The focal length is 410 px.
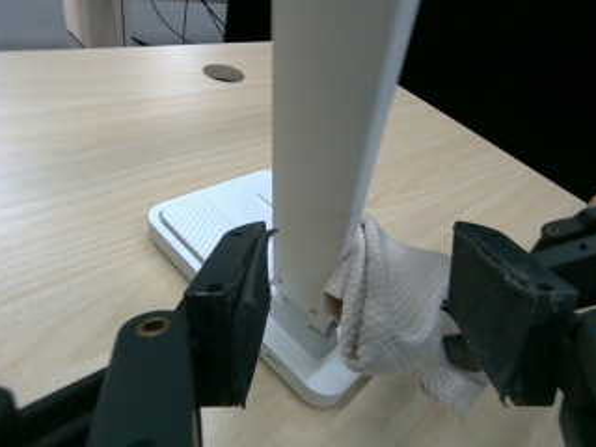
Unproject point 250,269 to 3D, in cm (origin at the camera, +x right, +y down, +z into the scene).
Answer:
(-1.0, 1.0, 8.8)

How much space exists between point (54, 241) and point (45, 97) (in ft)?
0.609

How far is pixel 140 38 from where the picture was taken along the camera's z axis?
1.966m

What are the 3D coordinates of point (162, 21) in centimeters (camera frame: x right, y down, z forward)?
(-68.7, -103.5, 211.1)

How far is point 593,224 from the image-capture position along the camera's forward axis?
0.556ft

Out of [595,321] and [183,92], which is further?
[183,92]

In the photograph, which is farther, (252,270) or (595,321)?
(252,270)

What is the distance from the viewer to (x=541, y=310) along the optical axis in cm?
6.6

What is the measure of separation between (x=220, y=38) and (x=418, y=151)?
1757 mm

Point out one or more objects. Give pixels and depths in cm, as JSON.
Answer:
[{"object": "cloth", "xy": [390, 298], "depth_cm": 15.8}]

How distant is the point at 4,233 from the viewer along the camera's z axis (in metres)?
0.259

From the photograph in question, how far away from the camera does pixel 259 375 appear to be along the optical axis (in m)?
0.223

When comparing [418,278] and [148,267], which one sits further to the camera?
[148,267]

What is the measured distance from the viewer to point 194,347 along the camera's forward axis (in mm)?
72

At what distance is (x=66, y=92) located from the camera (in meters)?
0.392

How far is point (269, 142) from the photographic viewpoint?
0.402 meters

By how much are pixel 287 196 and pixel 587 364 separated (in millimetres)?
111

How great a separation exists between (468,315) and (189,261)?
189 mm
